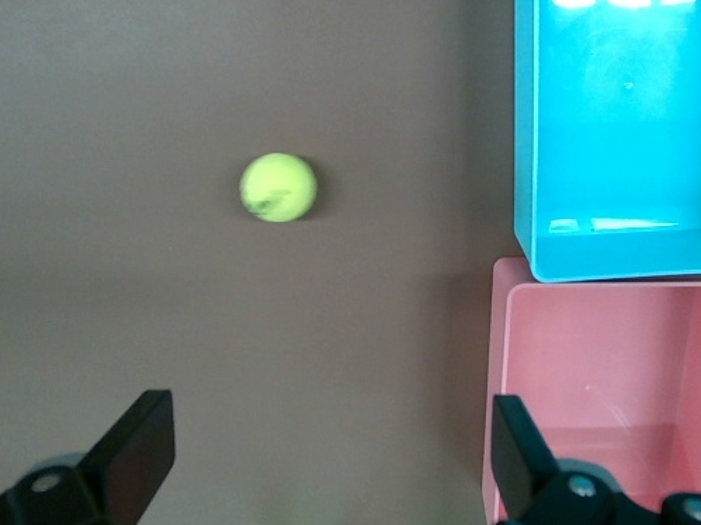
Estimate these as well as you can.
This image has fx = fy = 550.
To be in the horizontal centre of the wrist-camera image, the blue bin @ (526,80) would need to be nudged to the left.
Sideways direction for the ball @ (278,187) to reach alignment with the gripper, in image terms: right.
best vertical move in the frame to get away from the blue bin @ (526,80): down
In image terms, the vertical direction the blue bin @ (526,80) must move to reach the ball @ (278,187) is down.
